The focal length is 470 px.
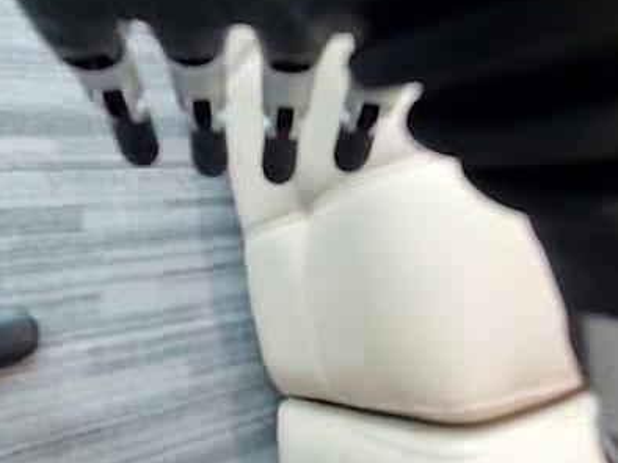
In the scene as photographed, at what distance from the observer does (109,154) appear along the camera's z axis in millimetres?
595

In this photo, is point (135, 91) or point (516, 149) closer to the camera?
point (516, 149)

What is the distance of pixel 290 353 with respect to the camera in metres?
0.514

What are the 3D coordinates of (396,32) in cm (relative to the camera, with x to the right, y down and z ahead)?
(1.2, -2.7, 6.8)

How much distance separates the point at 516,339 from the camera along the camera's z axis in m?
0.327

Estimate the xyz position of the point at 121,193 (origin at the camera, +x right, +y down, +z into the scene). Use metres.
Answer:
(-0.240, -0.047, 0.592)

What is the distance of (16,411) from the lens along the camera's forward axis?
1.635 ft

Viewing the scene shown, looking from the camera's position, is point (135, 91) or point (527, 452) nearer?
point (135, 91)

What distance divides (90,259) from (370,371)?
375mm

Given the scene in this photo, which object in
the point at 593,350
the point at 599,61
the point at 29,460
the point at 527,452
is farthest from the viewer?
the point at 29,460

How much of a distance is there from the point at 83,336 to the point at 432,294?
1.382 feet

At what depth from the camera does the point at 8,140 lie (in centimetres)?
53.7

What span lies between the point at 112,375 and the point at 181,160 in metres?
0.291

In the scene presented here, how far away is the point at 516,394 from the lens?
0.326 m

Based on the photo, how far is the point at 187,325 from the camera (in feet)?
2.012

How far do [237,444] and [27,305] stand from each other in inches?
12.62

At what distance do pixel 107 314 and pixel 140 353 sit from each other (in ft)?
0.212

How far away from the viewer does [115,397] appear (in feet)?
1.820

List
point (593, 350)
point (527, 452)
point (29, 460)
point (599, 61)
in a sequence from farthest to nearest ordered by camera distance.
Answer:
point (29, 460), point (527, 452), point (593, 350), point (599, 61)

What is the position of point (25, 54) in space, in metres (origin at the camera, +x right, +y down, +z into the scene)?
(-0.341, -0.212, 0.560)

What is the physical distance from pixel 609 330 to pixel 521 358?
0.240 metres

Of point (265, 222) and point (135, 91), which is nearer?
point (135, 91)

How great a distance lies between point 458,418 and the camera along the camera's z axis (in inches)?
13.26
